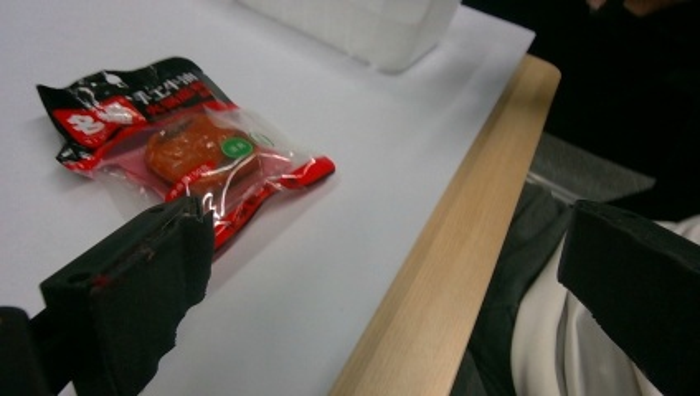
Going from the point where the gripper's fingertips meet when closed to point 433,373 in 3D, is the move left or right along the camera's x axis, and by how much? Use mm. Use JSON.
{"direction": "right", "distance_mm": 32}

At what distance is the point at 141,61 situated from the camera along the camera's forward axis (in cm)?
28.2

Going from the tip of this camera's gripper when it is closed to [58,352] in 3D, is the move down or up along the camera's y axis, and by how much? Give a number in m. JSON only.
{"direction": "down", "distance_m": 0.017}

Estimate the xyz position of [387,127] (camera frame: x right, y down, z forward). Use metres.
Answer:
(0.029, -0.056, 0.283)

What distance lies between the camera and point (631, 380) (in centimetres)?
18.4

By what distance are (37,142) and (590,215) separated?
27.4 centimetres

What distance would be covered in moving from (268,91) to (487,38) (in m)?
0.30

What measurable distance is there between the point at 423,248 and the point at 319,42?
238 mm

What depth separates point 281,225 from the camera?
0.20 metres

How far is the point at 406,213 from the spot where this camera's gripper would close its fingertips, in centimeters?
11.5

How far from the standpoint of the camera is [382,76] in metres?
0.33

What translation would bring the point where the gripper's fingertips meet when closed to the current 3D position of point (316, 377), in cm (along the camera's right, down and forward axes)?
(-2.4, 6.9, 3.9)

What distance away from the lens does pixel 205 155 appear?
0.19 meters

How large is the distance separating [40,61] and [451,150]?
31.2 cm

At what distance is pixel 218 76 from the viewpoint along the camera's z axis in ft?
0.94

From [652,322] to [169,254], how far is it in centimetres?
9.3

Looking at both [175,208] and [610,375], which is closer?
[175,208]

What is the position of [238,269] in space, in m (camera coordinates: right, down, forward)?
(-0.056, 0.036, 0.180)

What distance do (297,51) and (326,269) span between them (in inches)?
9.12

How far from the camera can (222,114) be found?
235mm

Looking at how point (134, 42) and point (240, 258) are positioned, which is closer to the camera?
point (240, 258)

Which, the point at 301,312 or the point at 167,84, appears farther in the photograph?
the point at 167,84

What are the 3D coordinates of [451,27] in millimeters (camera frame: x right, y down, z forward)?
(126, -214, 445)

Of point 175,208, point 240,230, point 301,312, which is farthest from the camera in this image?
point 240,230

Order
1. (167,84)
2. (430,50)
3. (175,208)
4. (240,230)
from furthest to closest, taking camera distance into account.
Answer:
(430,50) > (167,84) > (240,230) > (175,208)

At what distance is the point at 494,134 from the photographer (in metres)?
0.34

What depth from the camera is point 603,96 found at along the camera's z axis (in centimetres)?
105.3
